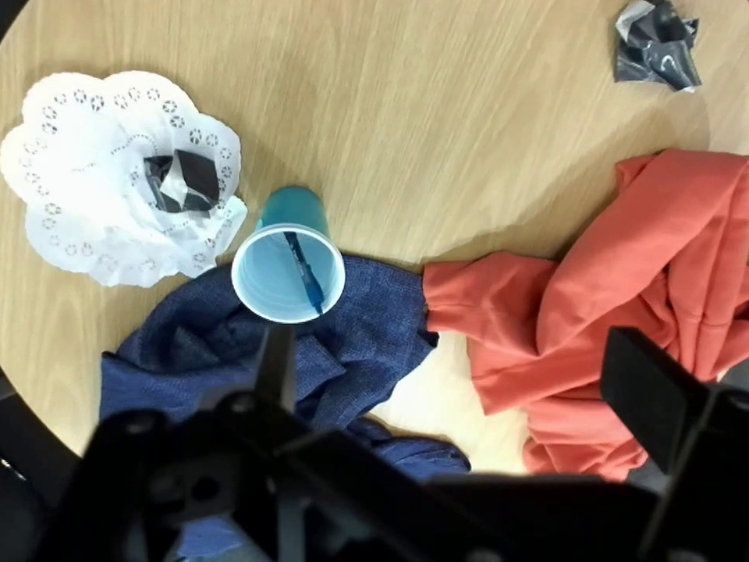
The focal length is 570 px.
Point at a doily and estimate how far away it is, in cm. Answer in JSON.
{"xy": [101, 123], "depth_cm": 52.7}
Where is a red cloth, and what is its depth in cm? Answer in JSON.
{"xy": [655, 274], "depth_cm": 57.9}
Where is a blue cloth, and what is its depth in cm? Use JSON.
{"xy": [183, 357], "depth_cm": 61.2}
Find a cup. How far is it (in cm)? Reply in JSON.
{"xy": [267, 279], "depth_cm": 54.4}
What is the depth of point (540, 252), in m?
0.639
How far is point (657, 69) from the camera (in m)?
0.492
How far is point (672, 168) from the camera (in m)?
0.550
